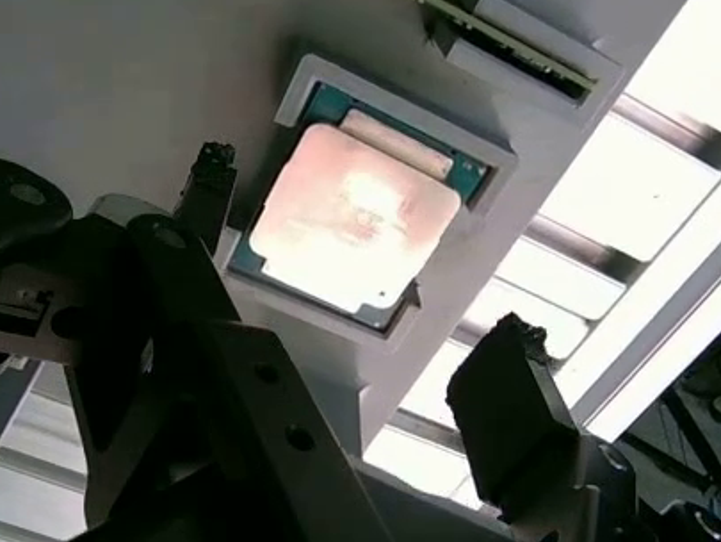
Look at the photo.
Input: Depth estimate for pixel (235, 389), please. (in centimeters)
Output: Its depth is about 8.0 cm.
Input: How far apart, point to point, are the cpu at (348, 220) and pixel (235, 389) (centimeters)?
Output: 10.0 cm
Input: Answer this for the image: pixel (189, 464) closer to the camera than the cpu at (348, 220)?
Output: Yes.
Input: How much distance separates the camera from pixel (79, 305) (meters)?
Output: Estimated at 0.099 m.
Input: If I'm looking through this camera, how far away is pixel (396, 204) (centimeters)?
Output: That's 17.5 cm.
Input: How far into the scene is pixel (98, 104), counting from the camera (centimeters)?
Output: Maybe 17.4 cm.
